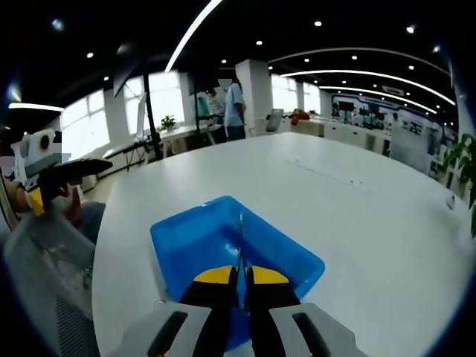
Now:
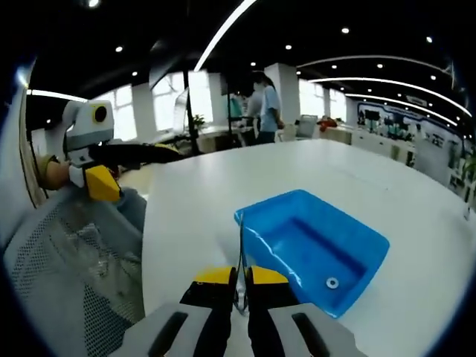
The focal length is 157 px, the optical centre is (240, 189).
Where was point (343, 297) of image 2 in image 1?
hidden
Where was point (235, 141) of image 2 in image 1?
[205, 140]
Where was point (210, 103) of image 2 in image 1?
[181, 103]
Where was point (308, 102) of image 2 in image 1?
[281, 96]
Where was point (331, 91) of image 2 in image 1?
[304, 84]
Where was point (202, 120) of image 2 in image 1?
[173, 120]
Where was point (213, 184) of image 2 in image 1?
[161, 191]
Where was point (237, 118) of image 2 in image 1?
[204, 117]
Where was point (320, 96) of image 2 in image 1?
[293, 90]
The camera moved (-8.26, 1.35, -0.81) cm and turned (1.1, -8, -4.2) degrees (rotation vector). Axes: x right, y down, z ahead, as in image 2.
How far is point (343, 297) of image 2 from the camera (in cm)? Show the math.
Match in image 1: hidden, so can't triangulate
Depth by eye ~ 11.4 cm
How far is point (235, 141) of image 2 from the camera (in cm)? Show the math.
Match in image 1: (205, 140)
Lens distortion: small
Corrected for the turn = (205, 140) rotated by (-1.1, 8, 4.2) degrees = (231, 143)
Disparity in x = 231 - 235 = -4 px, too small to triangulate
Depth by eye ~ 244.0 cm
